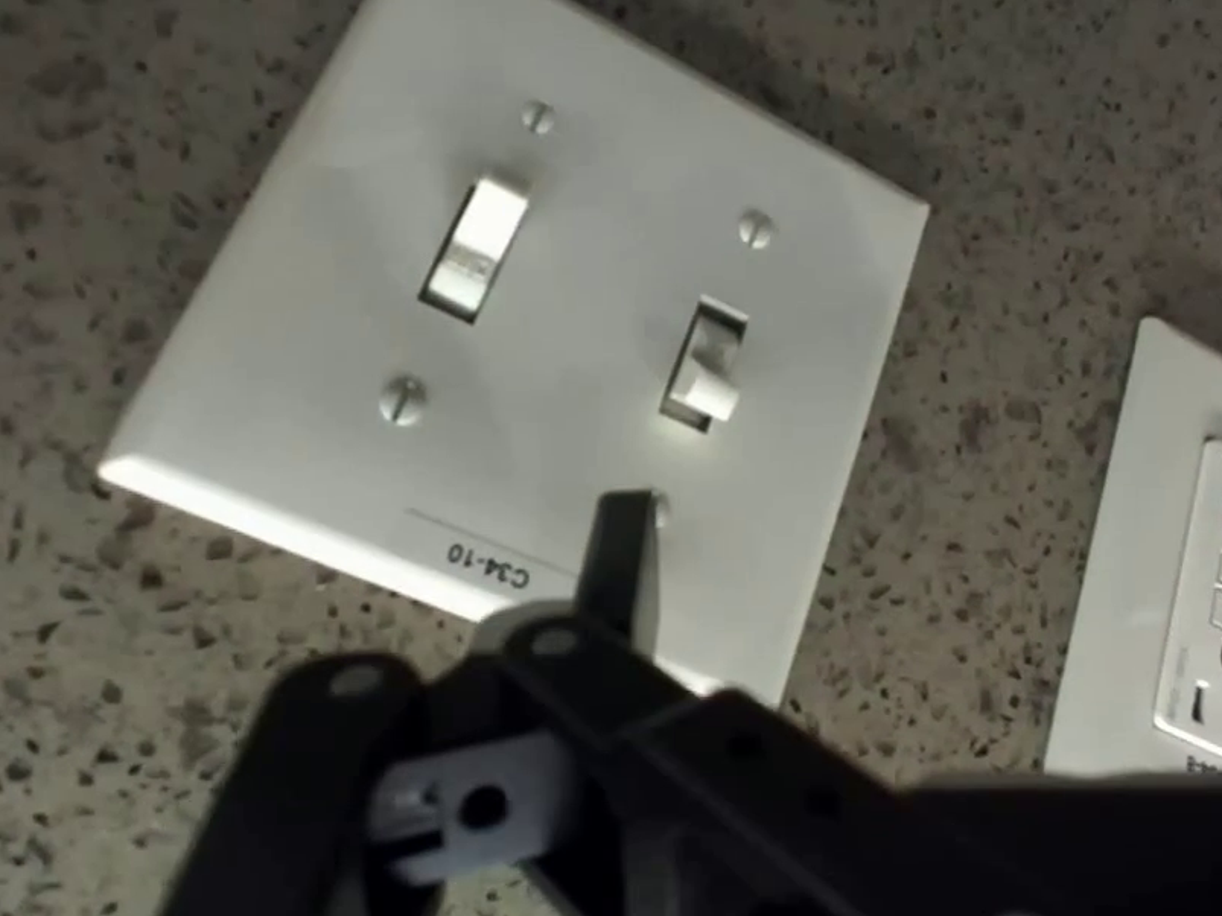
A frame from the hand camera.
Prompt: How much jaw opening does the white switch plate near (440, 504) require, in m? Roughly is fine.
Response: 0.12 metres, roughly.

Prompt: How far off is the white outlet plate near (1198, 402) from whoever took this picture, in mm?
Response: Maybe 253 millimetres.

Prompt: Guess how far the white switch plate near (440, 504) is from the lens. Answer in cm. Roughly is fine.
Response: It's 18 centimetres away.

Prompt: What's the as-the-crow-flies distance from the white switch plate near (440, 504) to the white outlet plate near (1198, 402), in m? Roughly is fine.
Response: Estimated: 0.17 metres.

